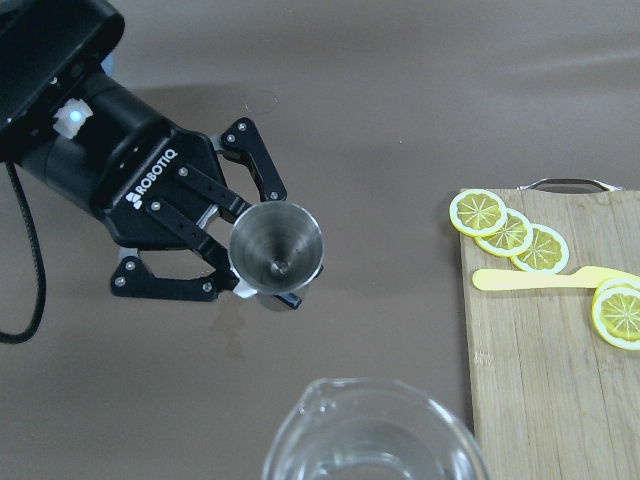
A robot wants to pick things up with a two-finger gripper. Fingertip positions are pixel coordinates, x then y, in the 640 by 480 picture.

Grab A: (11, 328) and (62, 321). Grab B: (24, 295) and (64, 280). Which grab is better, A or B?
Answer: B

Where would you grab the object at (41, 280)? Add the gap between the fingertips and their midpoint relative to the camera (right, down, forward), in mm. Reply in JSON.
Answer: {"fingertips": [[31, 284], [58, 277]], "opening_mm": 31, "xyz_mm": [-305, 47, 510]}

